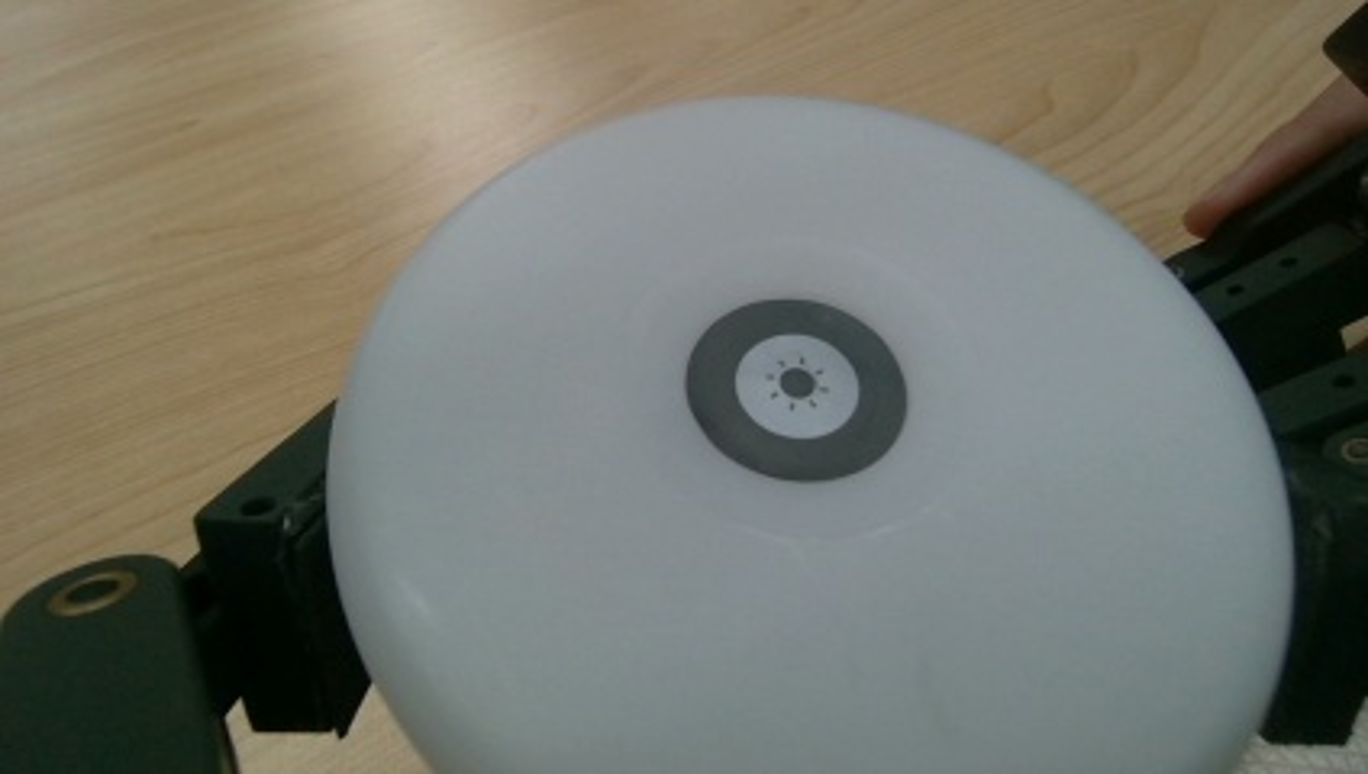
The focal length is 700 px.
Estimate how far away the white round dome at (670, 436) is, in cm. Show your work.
Actual size ≈ 8.8 cm
Edge pixels: (333, 436), (1269, 436)
Size in pixels = 1269 - 333 = 936 px
Distance = focal length · actual size / size in pixels = 700 · 8.8 / 936 = 6.6 cm
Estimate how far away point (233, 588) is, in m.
0.069
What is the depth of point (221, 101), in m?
0.274
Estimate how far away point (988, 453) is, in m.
0.063
